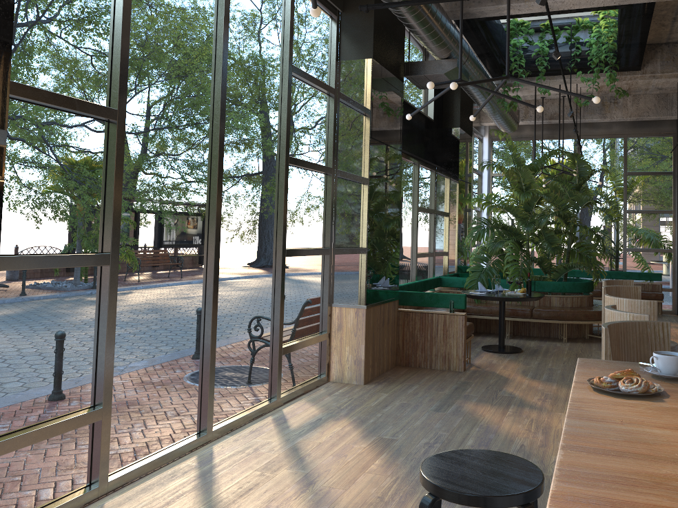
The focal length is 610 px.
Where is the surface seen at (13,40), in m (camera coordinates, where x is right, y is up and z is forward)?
(-1.54, 1.02, 3.00)

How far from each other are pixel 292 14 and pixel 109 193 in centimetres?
262

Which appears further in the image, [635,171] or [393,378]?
[635,171]

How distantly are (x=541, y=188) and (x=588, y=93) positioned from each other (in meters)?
2.40

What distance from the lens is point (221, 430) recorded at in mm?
4653

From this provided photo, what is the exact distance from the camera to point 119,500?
3582 millimetres

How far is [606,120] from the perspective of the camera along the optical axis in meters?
11.9

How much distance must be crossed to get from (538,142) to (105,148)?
11.4 m

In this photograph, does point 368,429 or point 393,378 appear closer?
point 368,429

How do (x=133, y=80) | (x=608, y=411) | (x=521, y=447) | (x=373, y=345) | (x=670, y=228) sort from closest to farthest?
1. (x=608, y=411)
2. (x=133, y=80)
3. (x=521, y=447)
4. (x=373, y=345)
5. (x=670, y=228)

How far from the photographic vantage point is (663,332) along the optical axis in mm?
2679

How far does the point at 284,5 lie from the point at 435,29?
156cm

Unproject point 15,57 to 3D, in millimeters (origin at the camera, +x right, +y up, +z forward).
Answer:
(-1540, 944, 3019)

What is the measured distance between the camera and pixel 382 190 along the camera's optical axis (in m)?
6.45

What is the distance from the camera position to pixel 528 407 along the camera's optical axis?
17.6 feet

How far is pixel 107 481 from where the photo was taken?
367 centimetres

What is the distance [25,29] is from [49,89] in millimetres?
300

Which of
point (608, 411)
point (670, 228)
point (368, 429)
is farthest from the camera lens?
point (670, 228)

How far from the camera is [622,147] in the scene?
12531 millimetres

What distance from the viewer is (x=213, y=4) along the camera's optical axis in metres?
4.37

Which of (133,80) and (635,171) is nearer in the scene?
(133,80)

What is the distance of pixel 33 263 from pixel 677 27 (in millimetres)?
8287

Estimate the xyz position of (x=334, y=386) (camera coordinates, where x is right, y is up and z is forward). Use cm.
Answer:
(-3, -128, 611)
